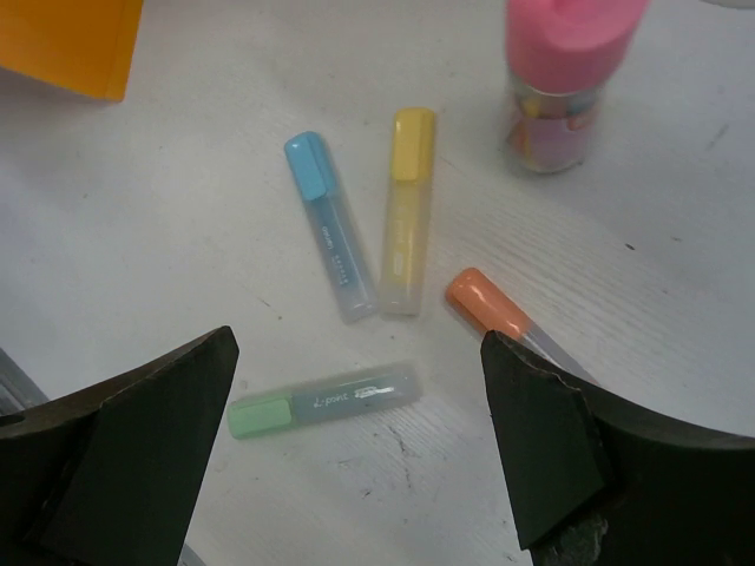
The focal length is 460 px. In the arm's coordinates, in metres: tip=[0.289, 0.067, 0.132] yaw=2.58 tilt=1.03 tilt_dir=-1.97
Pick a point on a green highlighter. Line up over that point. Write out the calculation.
Green highlighter: at (325, 401)
Going straight down, the gripper lands at: (419, 344)
Error right in the image ≈ -0.055 m
Error up in the image ≈ -0.033 m
Image right, in the arm's axes = (cos(yaw), sin(yaw)) = (cos(2.58), sin(2.58)) = (-0.846, 0.533)
Image up, in the arm's axes = (-sin(yaw), cos(yaw)) = (-0.533, -0.846)
Move = error right × image right + error up × image up = -0.055 × (-0.846, 0.533) + (-0.033) × (-0.533, -0.846) = (0.064, -0.001) m
New position = tip + move = (0.289, 0.067) + (0.064, -0.001) = (0.353, 0.066) m
Length of the move = √(0.064² + (-0.001)²) = 0.064 m
Already lined up (within 0.02 m)? 0.064 ≥ 0.02, so no
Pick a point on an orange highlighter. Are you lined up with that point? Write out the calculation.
Orange highlighter: at (496, 309)
Going straight down, the gripper lands at: (419, 344)
Error right in the image ≈ 0.042 m
Error up in the image ≈ 0.018 m
Image right, in the arm's axes = (cos(yaw), sin(yaw)) = (cos(2.58), sin(2.58)) = (-0.846, 0.533)
Image up, in the arm's axes = (-sin(yaw), cos(yaw)) = (-0.533, -0.846)
Move = error right × image right + error up × image up = 0.042 × (-0.846, 0.533) + 0.018 × (-0.533, -0.846) = (-0.045, 0.007) m
New position = tip + move = (0.289, 0.067) + (-0.045, 0.007) = (0.244, 0.074) m
Length of the move = √((-0.045)² + 0.007²) = 0.046 m
Lined up (within 0.02 m)? 0.046 ≥ 0.02, so no
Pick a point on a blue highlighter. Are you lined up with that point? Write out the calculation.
Blue highlighter: at (330, 224)
Going straight down, the gripper lands at: (419, 344)
Error right in the image ≈ -0.049 m
Error up in the image ≈ 0.069 m
Image right, in the arm's axes = (cos(yaw), sin(yaw)) = (cos(2.58), sin(2.58)) = (-0.846, 0.533)
Image up, in the arm's axes = (-sin(yaw), cos(yaw)) = (-0.533, -0.846)
Move = error right × image right + error up × image up = -0.049 × (-0.846, 0.533) + 0.069 × (-0.533, -0.846) = (0.005, -0.084) m
New position = tip + move = (0.289, 0.067) + (0.005, -0.084) = (0.294, -0.017) m
Length of the move = √(0.005² + (-0.084)²) = 0.084 m
Lined up (within 0.02 m)? 0.084 ≥ 0.02, so no
